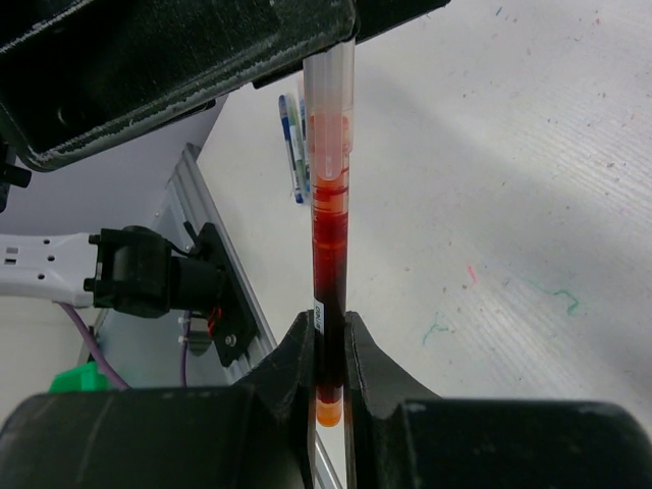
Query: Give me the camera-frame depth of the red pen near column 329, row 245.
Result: Roughly 10.5 centimetres.
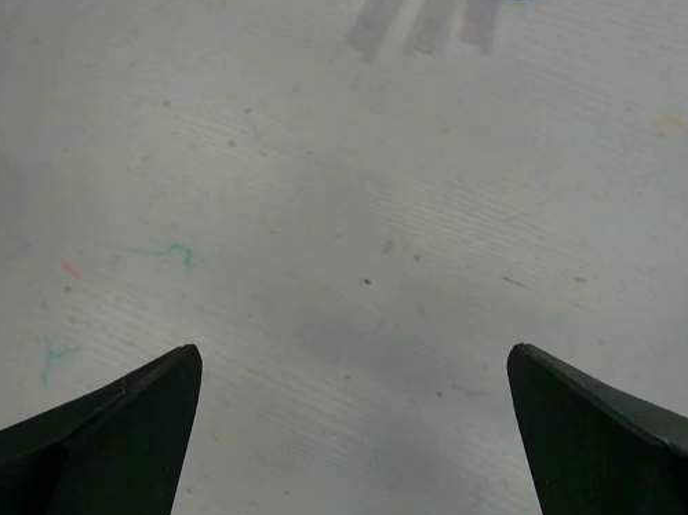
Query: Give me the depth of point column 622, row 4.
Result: Roughly 26.4 centimetres.
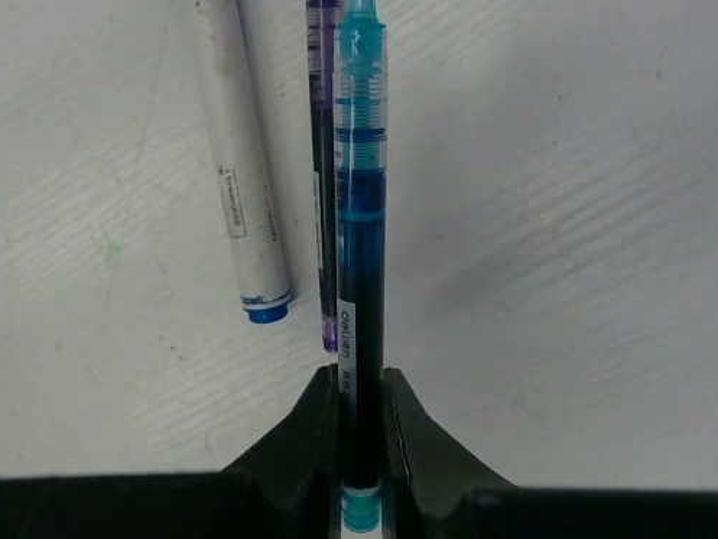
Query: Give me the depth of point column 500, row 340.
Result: Roughly 18.1 centimetres.
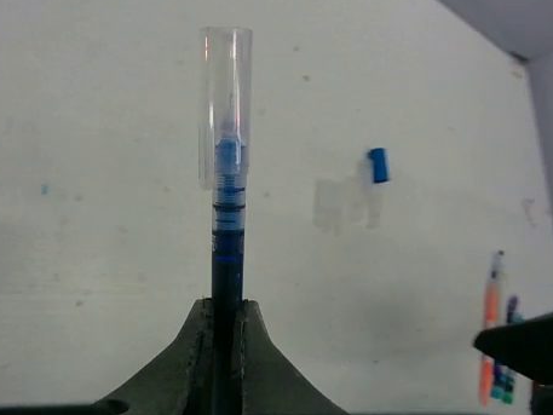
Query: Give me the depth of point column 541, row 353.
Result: Roughly 31.0 centimetres.
